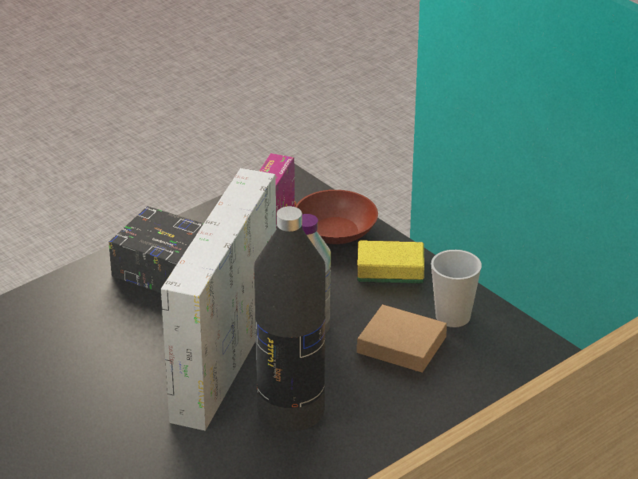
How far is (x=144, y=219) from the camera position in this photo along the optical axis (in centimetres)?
245.9

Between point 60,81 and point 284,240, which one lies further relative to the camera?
point 60,81

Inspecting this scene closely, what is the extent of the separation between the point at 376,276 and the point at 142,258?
0.338 meters

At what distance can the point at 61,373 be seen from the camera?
227.2 cm

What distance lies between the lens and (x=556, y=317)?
9.132ft

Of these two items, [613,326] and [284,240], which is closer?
[284,240]

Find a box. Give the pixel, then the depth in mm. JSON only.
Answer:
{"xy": [215, 299], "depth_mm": 2119}

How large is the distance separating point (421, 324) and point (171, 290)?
0.415m

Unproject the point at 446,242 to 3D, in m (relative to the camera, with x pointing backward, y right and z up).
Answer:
(-2.941, 0.222, -0.005)

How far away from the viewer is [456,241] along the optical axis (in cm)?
291.7

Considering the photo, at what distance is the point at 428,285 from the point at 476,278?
0.137 metres

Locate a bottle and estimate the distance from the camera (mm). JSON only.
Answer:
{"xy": [289, 327], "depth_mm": 2079}

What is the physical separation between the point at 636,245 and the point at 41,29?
8.465ft

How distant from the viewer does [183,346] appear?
6.911ft

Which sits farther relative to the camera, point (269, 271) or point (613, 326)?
point (613, 326)

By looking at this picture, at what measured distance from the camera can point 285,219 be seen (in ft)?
6.641

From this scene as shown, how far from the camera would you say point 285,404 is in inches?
84.71

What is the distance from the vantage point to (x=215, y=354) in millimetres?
2161

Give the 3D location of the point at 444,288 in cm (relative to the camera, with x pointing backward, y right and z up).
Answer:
(-231.3, 17.2, -6.7)
